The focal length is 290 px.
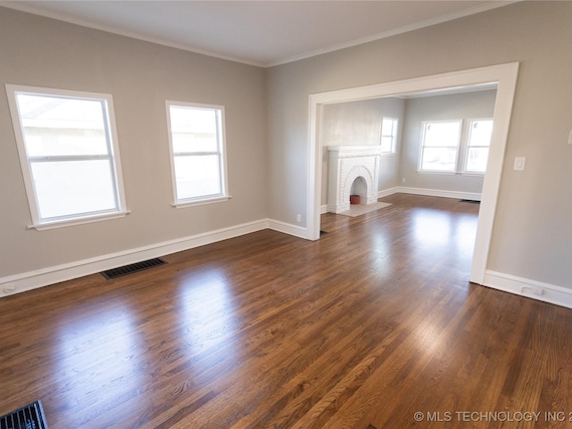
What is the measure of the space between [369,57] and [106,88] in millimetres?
3080

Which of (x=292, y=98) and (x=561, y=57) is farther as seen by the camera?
(x=292, y=98)

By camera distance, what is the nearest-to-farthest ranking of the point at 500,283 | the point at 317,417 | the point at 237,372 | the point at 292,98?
1. the point at 317,417
2. the point at 237,372
3. the point at 500,283
4. the point at 292,98

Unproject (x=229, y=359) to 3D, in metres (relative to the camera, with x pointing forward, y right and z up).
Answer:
(2.08, -0.41, -1.05)

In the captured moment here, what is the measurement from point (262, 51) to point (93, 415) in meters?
4.20

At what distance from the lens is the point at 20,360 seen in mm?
2039

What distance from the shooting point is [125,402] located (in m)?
1.72

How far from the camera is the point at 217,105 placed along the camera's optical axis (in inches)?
165

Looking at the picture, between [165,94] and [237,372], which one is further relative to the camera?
[165,94]

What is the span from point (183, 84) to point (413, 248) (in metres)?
3.97

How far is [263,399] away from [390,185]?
26.3 feet

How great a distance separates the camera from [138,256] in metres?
3.74

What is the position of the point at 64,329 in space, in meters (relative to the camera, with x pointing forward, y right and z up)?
(2.39, -1.90, -0.98)

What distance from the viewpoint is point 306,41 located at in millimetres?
3569

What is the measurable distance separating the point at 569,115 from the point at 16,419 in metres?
4.52

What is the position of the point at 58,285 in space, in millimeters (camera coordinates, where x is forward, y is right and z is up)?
(3088, -2513, -788)

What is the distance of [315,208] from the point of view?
456 centimetres

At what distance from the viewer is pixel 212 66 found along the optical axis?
159 inches

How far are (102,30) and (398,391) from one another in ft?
14.1

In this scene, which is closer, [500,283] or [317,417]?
[317,417]

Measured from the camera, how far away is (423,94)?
8.15 meters

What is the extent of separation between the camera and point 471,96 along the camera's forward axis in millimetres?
7477

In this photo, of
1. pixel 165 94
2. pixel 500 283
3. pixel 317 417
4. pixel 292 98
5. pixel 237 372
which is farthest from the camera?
pixel 292 98
